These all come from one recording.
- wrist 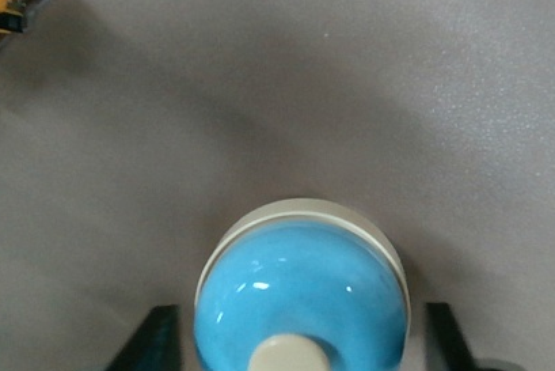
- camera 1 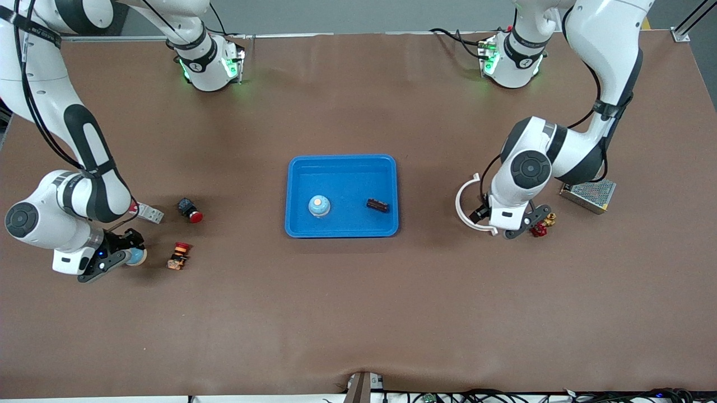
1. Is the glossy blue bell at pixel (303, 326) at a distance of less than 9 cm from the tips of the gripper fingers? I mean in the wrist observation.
yes
